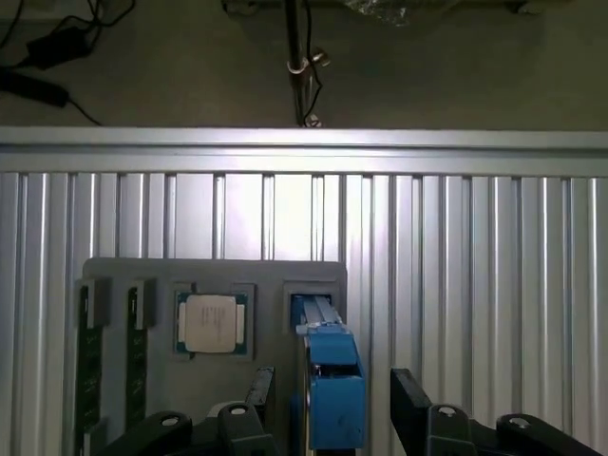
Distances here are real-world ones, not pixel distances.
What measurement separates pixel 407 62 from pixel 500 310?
1032 millimetres

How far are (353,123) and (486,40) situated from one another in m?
0.50

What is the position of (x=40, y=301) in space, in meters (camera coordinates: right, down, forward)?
(-0.210, 0.055, 0.295)

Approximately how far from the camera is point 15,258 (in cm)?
29.6

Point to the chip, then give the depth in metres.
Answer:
[210, 323], 0.271 metres

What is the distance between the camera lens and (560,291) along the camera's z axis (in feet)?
0.97

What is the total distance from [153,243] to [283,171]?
0.387 ft

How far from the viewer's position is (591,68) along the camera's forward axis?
1144 millimetres

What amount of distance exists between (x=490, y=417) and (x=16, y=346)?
1.245 ft

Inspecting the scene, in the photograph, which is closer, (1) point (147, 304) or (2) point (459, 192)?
(1) point (147, 304)

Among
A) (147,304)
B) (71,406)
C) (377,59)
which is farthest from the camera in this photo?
(377,59)

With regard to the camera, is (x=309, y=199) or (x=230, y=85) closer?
(x=309, y=199)

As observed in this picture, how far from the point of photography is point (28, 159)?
0.975 feet

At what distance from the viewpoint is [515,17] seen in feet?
3.80

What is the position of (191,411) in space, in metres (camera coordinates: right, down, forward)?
(-0.085, 0.137, 0.283)

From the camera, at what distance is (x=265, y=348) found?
0.932 ft

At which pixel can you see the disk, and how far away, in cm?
[331,355], 13.2 cm

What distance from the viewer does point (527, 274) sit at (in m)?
0.30

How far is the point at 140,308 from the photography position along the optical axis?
0.26 m
